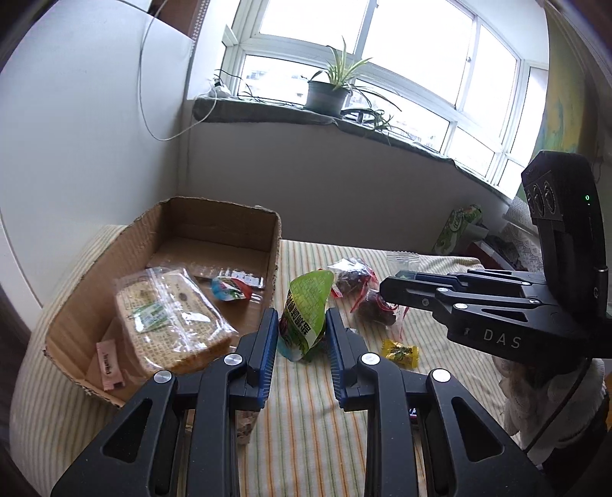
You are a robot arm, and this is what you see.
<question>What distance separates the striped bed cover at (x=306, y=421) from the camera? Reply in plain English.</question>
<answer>Roughly 15.9 centimetres from the viewpoint.</answer>
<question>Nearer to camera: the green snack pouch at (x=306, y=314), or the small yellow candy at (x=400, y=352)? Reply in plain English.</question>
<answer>The green snack pouch is closest.</answer>
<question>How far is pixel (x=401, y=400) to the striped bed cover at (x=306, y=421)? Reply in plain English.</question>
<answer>About 14.5 centimetres.</answer>
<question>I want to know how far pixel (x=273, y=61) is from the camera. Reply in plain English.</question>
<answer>Depth: 105.5 centimetres.</answer>
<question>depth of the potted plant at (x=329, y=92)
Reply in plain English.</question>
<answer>Maybe 63.1 centimetres.</answer>
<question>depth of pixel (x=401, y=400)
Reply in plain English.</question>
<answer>Roughly 5.4 centimetres from the viewpoint.</answer>
